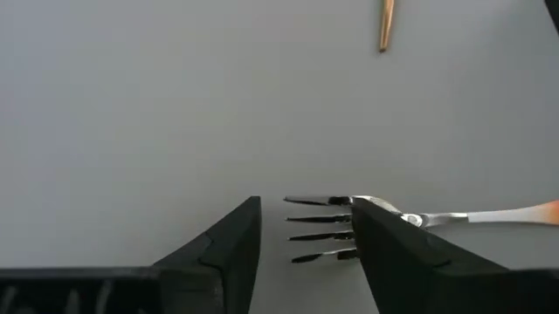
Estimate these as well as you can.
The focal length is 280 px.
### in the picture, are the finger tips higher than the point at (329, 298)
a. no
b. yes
b

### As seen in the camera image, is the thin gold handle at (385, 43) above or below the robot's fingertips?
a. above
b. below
a

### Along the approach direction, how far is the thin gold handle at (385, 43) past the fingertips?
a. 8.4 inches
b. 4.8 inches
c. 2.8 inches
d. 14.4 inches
c

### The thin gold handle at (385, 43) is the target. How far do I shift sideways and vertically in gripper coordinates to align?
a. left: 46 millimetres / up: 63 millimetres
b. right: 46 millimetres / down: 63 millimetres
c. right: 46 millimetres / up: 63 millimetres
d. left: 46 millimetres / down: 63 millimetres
c

